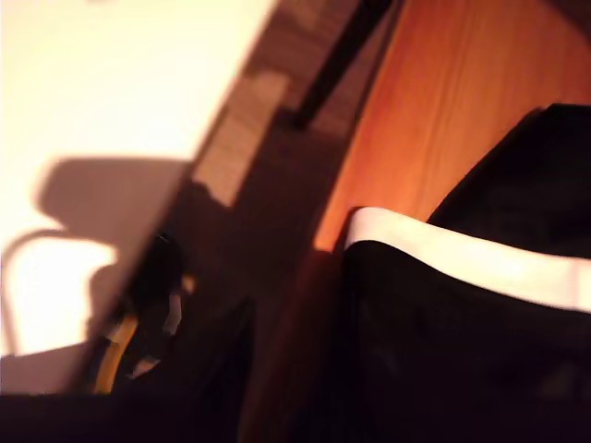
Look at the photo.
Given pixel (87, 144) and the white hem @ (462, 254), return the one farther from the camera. The white hem @ (462, 254), I'd say.
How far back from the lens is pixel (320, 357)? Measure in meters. It's roughly 0.209 meters from the lens.
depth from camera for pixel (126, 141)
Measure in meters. 0.199 meters from the camera.
